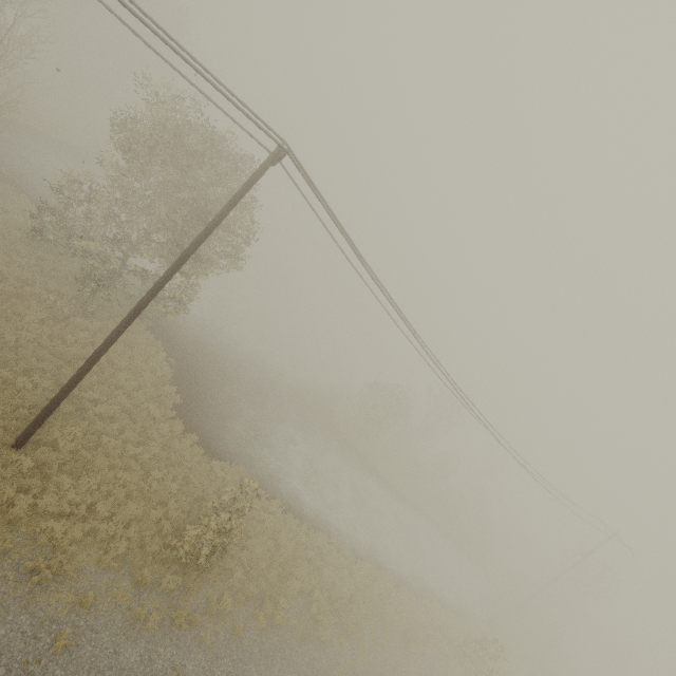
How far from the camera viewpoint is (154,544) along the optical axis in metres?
11.4

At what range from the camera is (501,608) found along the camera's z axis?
102 ft

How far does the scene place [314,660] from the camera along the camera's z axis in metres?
13.1

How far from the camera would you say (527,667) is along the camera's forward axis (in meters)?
26.2

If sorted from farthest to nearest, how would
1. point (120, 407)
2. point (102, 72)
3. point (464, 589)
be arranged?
point (102, 72)
point (464, 589)
point (120, 407)

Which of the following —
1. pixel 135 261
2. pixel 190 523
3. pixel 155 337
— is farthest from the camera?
pixel 135 261

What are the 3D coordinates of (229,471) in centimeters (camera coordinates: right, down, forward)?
(-538, 664, 1680)

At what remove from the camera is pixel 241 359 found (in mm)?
27141

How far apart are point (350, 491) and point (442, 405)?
15.4 metres

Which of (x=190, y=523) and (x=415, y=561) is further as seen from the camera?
(x=415, y=561)

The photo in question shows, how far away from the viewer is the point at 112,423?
14.0m

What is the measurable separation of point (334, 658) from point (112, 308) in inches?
787

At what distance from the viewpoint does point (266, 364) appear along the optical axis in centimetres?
3022

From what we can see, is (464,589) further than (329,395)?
No

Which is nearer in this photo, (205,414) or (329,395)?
(205,414)

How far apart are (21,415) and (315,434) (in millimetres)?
19265

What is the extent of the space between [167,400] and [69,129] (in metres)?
33.4

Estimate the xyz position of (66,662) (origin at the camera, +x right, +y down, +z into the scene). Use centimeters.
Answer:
(-656, 784, 816)
